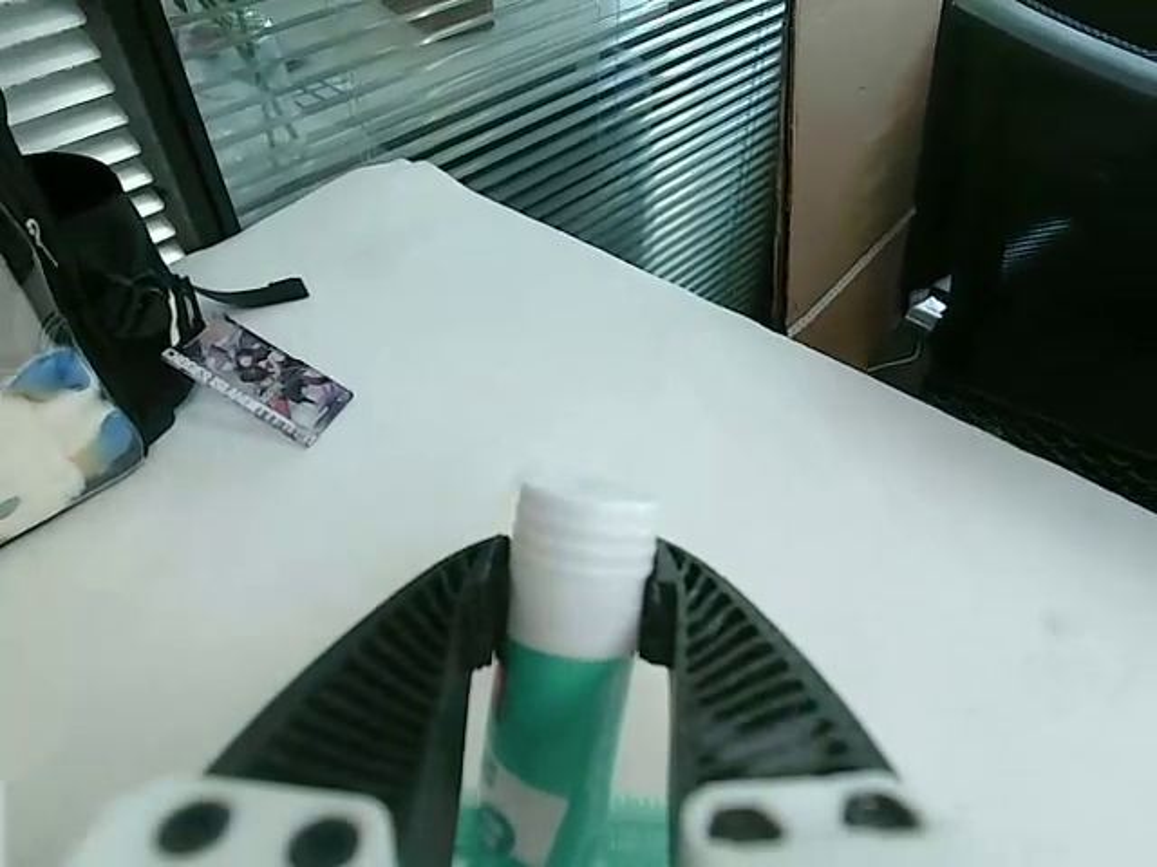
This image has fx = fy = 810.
Prompt: Tell me which of the small printed card and the glue stick is more distant from the lens.
Response: The small printed card

Prompt: Before I go further, how long is the small printed card? A rough figure will do.
Response: 9 cm

Prompt: The black bag — depth? A rough figure will do.
Response: 43 cm

